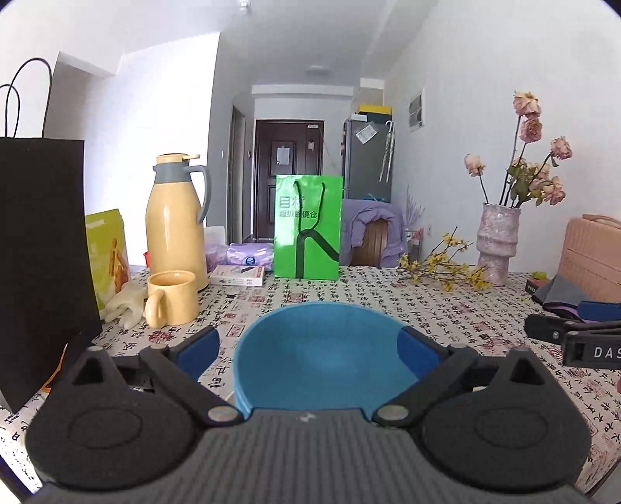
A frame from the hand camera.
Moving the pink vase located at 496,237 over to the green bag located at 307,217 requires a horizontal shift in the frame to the left.
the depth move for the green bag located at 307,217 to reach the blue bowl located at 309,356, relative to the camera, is closer
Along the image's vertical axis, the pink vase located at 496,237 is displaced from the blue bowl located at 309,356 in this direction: up.
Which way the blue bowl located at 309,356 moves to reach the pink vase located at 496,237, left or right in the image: right.
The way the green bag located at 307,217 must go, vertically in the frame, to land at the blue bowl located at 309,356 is down.
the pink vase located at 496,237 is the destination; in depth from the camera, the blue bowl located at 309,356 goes farther
